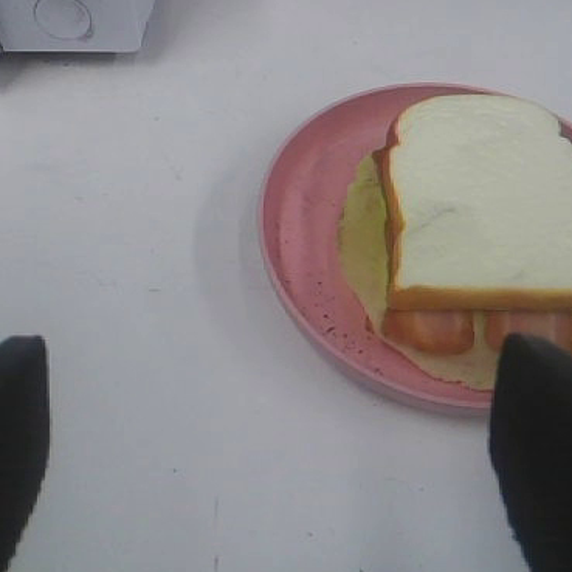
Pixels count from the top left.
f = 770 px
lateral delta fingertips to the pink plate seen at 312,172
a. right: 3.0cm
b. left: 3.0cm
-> a
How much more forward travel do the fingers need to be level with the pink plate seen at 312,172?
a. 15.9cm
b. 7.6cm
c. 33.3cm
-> c
